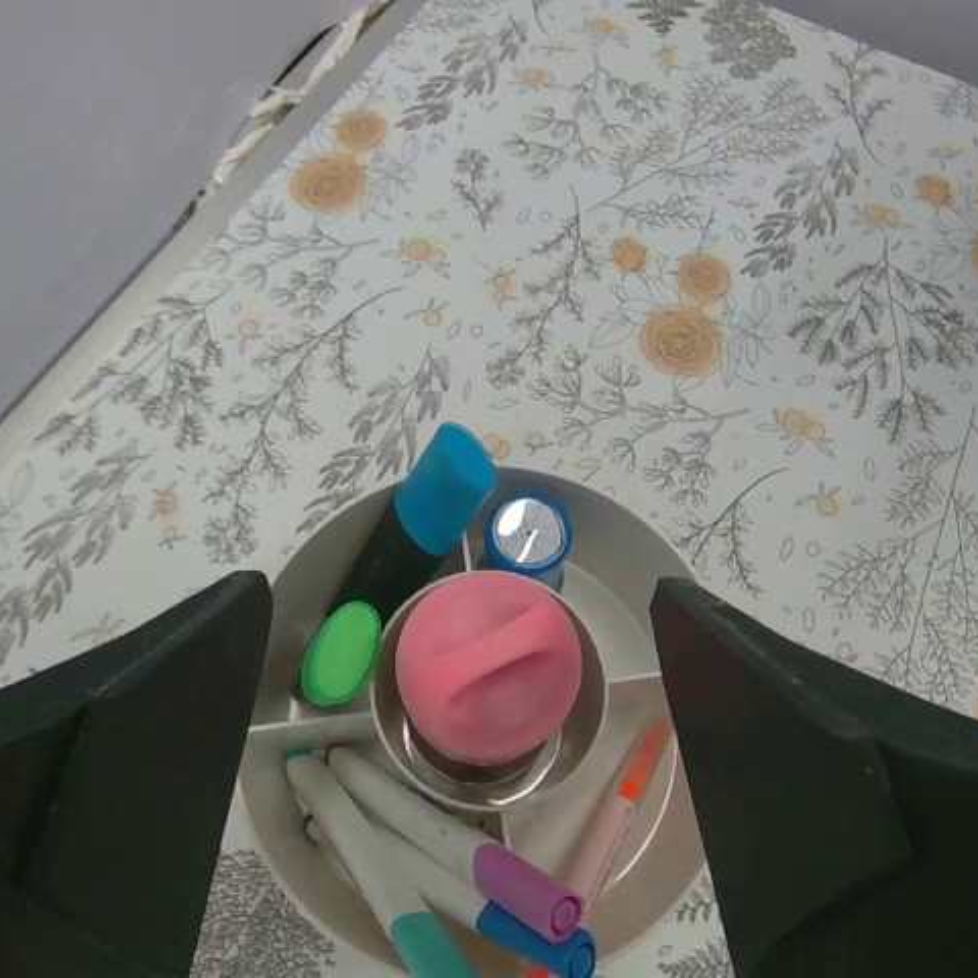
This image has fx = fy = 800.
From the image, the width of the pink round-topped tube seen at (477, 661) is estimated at 0.042 meters.
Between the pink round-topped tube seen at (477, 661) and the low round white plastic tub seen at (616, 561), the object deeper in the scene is the low round white plastic tub.
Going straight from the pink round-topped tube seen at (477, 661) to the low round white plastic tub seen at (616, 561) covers 0.120 meters.
